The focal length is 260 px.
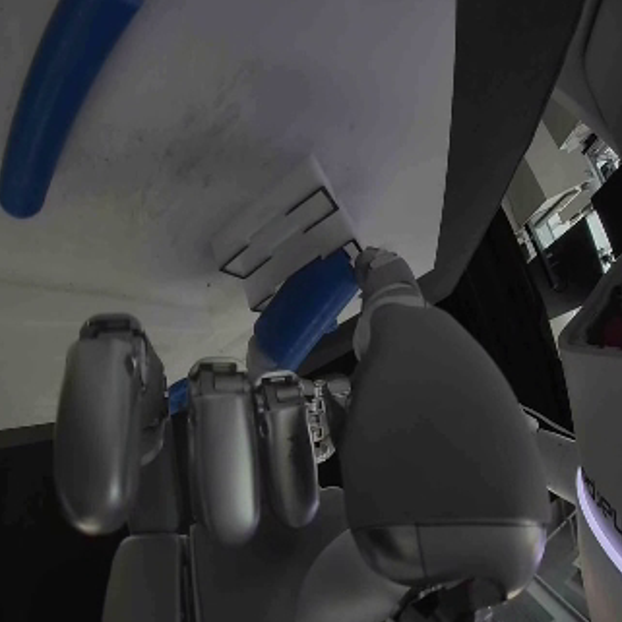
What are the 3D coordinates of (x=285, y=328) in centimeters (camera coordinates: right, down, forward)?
(-1.2, 0.7, 12.8)

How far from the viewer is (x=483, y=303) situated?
1.180 m

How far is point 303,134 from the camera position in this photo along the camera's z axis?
3.41 inches

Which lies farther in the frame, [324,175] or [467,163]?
[467,163]

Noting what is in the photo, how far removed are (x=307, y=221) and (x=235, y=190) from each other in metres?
0.032

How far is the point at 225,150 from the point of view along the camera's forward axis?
7.9 centimetres

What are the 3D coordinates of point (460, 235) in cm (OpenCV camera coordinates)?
(16.7, -7.1, 26.2)

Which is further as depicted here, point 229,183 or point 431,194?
point 431,194

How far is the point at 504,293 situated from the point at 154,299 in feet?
4.950

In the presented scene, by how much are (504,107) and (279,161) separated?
4.92 inches

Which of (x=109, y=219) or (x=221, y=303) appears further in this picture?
(x=221, y=303)

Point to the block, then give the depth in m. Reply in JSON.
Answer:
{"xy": [307, 309], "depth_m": 0.129}

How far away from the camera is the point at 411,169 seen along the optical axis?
0.415 feet

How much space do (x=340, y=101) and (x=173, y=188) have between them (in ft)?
0.204

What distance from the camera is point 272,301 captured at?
5.32 inches

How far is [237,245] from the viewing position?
0.107m

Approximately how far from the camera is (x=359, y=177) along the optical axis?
0.118 m

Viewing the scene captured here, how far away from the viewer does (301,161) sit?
0.098m
